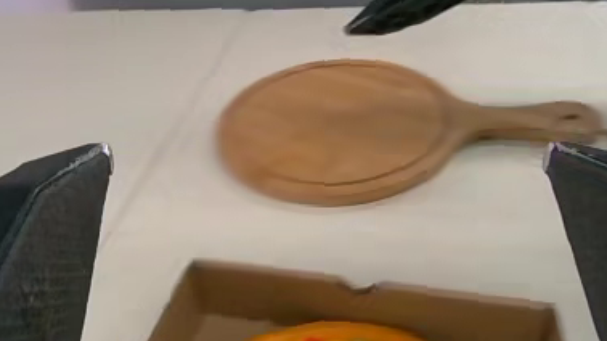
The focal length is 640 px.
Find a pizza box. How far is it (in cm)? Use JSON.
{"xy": [225, 304], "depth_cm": 36.9}
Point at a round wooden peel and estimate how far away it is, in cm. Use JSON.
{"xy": [334, 131], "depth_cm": 52.9}
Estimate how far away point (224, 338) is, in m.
0.361
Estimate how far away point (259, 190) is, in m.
0.484
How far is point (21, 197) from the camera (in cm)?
7.4
